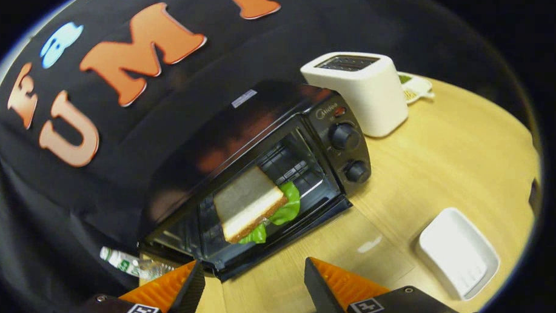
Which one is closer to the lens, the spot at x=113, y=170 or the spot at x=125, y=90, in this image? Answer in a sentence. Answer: Looking at the spot at x=113, y=170 and the spot at x=125, y=90, the camera sits closer to the spot at x=125, y=90.
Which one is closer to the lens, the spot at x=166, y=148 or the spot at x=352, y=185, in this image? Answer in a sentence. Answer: Looking at the spot at x=166, y=148 and the spot at x=352, y=185, the camera sits closer to the spot at x=352, y=185.
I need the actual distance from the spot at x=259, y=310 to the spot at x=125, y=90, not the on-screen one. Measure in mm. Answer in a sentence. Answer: The 3D distance between the spot at x=259, y=310 and the spot at x=125, y=90 comes to 733 mm.
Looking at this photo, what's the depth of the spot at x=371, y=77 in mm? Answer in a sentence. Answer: The spot at x=371, y=77 sits 269 mm from the camera.
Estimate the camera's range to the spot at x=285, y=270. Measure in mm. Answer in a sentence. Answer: Looking through the camera, the spot at x=285, y=270 is about 261 mm away.
